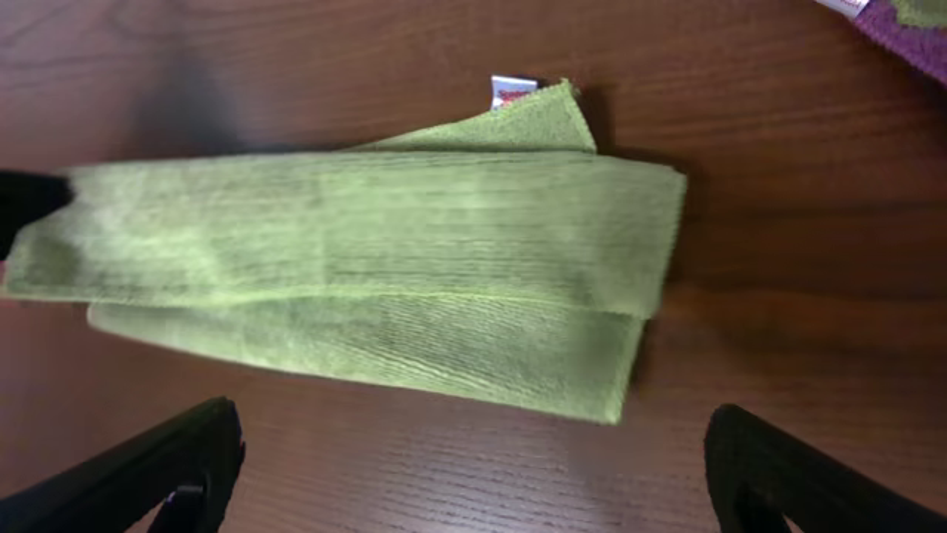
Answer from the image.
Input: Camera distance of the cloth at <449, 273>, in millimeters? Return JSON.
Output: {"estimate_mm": 200}
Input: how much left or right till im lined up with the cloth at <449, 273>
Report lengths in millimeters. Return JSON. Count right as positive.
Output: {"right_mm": -9}
